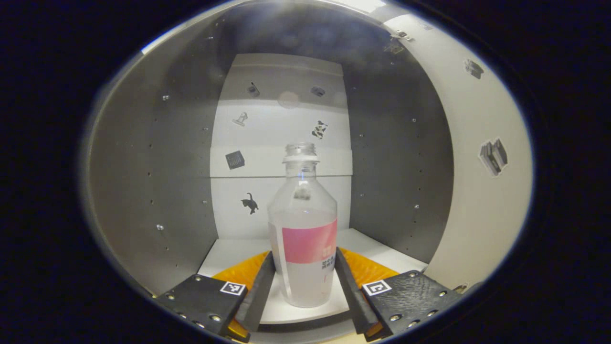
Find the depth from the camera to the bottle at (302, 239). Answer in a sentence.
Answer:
The bottle at (302, 239) appears at a camera distance of 3.9 in.
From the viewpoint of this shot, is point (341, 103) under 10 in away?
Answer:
No
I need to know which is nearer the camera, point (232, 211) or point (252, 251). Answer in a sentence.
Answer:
Of point (232, 211) and point (252, 251), the camera is closer to point (252, 251).
